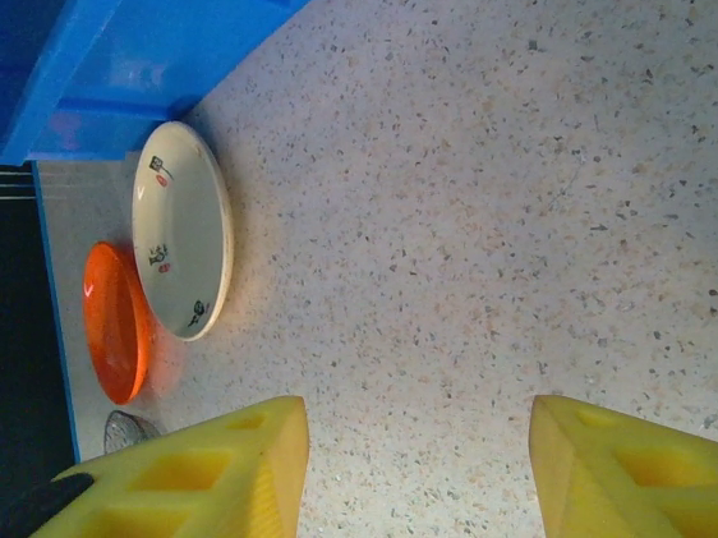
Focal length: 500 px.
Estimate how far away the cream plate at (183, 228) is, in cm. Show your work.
Real size ≈ 14.9 cm
Edge pixels: (182, 123), (182, 340)
Apparent size = 340 - 123 = 217 px
Distance = focal length × real size / apparent size = 500 × 14.9 / 217 = 34.3 cm
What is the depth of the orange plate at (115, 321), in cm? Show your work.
Real size ≈ 14.5 cm
Edge pixels: (119, 247), (119, 404)
Apparent size = 404 - 247 = 157 px
Distance = focal length × real size / apparent size = 500 × 14.5 / 157 = 46.2 cm
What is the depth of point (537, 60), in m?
0.175
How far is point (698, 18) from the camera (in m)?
0.141
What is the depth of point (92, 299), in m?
0.492
